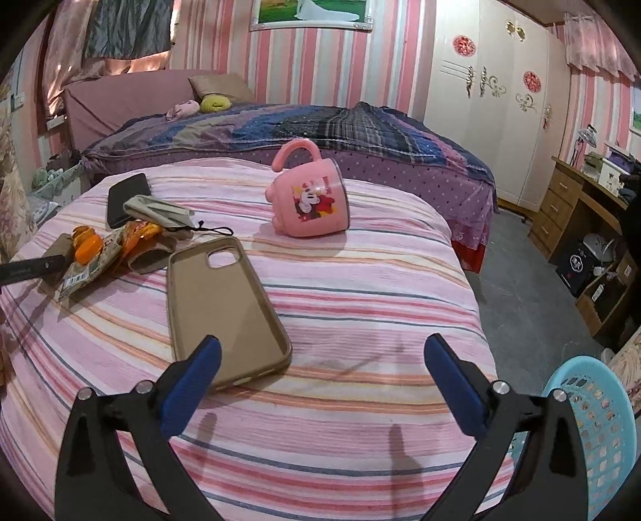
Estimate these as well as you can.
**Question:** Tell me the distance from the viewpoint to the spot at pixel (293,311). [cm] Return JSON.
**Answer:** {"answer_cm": 17.8}

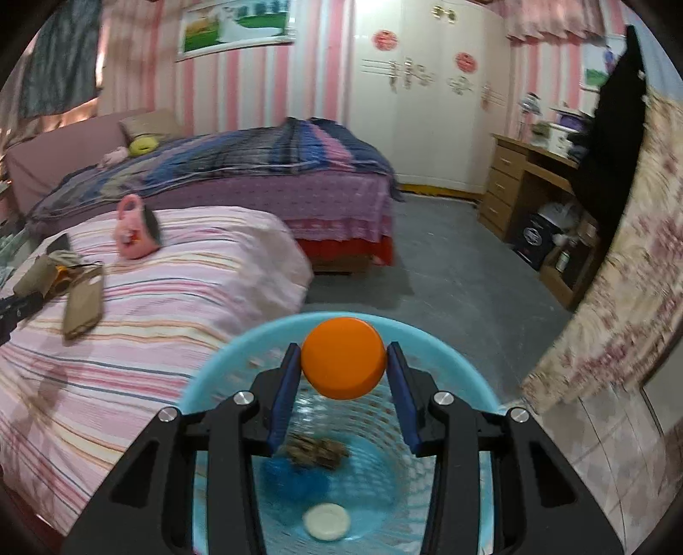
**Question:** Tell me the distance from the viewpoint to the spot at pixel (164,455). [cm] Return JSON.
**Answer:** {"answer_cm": 4.4}

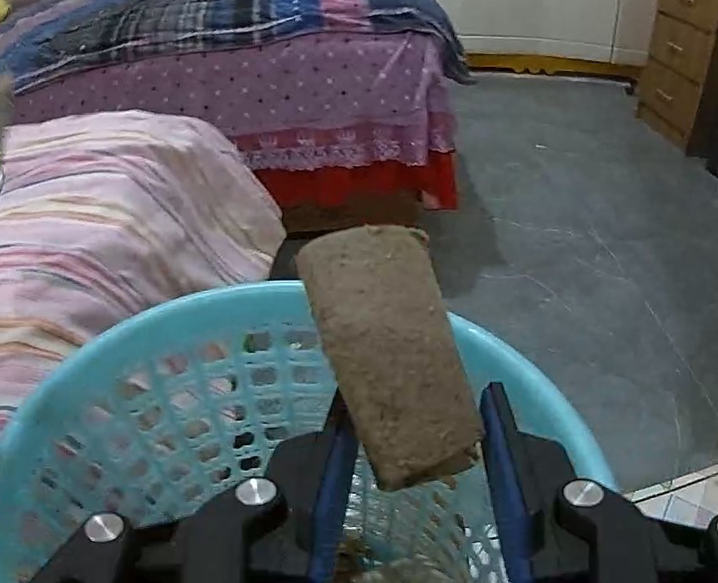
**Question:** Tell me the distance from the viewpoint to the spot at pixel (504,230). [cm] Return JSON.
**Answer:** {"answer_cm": 118.3}

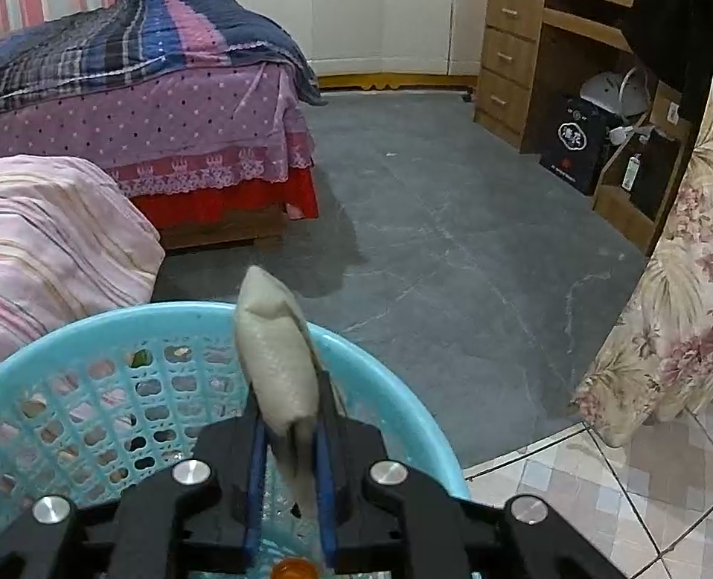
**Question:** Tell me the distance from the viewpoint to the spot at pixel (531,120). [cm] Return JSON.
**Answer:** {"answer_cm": 168.2}

